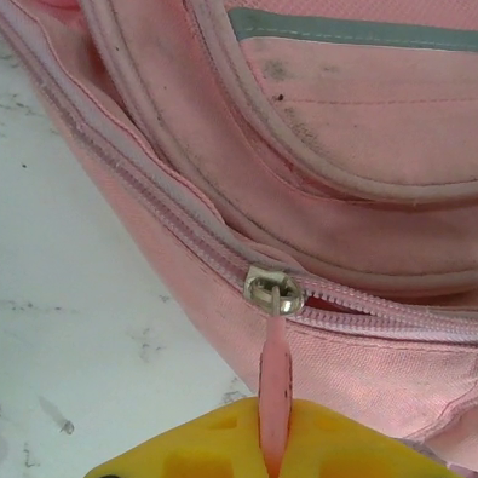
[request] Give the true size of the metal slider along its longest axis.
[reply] 1.3 centimetres.
